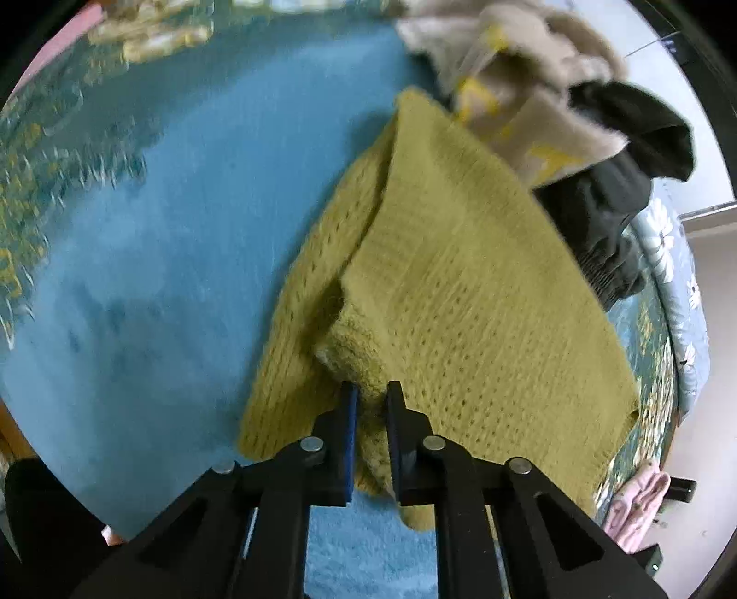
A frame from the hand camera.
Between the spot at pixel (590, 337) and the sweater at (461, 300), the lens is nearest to the sweater at (461, 300).
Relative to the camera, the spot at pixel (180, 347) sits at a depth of 143 mm.
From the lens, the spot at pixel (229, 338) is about 154 mm away.
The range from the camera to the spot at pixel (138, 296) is 136 mm.
